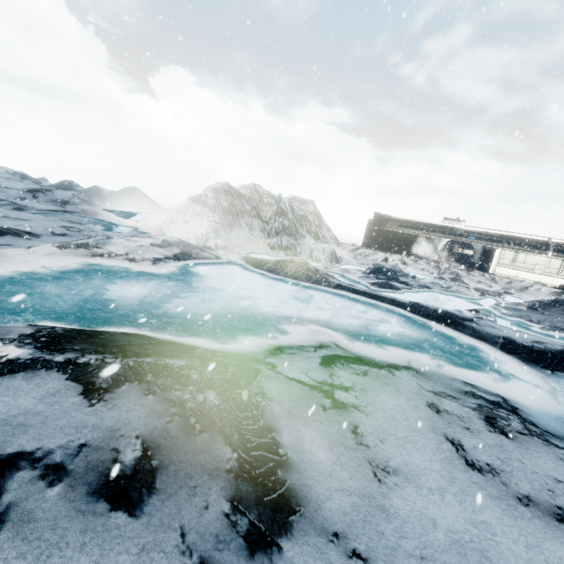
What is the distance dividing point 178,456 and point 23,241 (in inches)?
555

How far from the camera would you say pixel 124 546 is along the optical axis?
7.34 feet

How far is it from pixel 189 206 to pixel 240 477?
71.4 feet

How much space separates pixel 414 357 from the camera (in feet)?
26.4

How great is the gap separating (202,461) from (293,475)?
3.80ft

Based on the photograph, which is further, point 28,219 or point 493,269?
point 493,269

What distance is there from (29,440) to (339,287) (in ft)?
43.2

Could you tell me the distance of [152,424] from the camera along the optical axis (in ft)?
10.5

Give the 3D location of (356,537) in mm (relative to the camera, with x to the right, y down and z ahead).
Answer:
(757, 2592, 2865)

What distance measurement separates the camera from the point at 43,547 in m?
2.11

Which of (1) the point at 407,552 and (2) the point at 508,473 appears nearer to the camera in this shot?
(1) the point at 407,552

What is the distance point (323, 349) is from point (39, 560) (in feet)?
19.2

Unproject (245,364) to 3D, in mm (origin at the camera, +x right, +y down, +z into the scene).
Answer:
(-700, 1577, 5398)

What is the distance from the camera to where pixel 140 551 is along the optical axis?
7.34 feet

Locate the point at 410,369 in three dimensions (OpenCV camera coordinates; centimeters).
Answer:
(308, 211, 677)

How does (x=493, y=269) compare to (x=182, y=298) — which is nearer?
(x=182, y=298)

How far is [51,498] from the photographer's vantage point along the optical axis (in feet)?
7.80

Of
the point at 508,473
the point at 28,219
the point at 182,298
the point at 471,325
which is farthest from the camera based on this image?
the point at 28,219

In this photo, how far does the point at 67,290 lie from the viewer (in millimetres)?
9031

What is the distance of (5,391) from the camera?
3.19 metres

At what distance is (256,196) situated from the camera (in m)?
29.9

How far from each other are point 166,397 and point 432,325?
11.0 m

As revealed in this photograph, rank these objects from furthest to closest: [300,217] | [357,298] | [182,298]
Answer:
1. [300,217]
2. [357,298]
3. [182,298]
